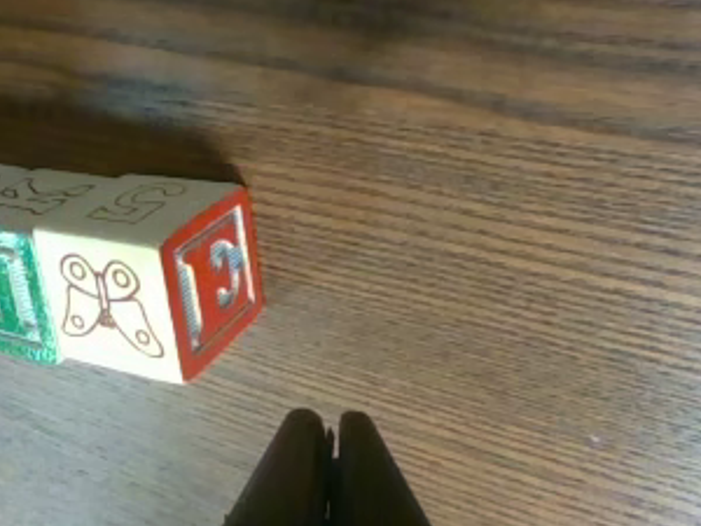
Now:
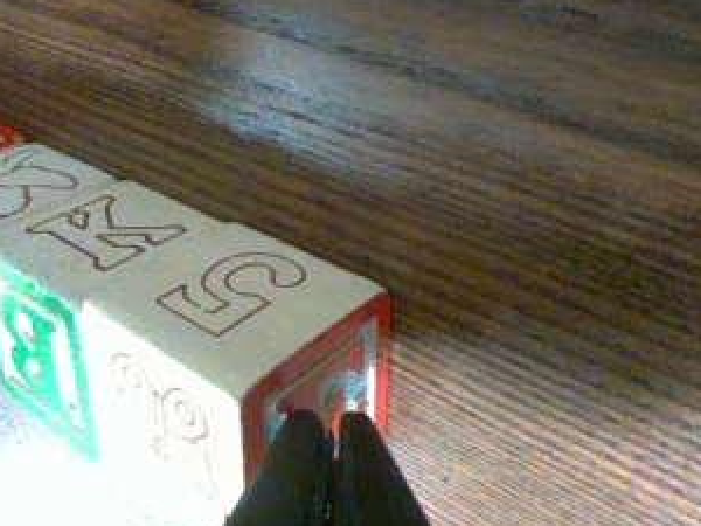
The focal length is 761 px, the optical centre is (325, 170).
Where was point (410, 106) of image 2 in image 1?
[259, 83]
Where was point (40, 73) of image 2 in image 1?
out of view
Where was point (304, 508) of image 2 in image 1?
on the gripper
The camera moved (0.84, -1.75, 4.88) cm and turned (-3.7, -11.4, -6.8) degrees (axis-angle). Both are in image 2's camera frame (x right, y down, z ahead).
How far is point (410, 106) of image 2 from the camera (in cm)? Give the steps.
In image 1: (259, 83)
Lens distortion: small
With the camera's turn undone = (259, 83) rotated by (3.7, 11.4, 6.8) degrees = (425, 34)
Disparity in y = 34 - 106 = -72 px
Pixels from centre = 34 - 170 = -136 px
Depth = (focal length * move down - pixels from centre * move ahead) / disparity = (761 * (-1.75) - (-136) * 4.88) / (-72) = (-1331.75 - (-663.68)) / (-72) = -668.07 / (-72) = 9.3 cm
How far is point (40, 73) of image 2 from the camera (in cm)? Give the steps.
In image 1: out of view, so can't triangulate
Estimated depth ~ 14.8 cm
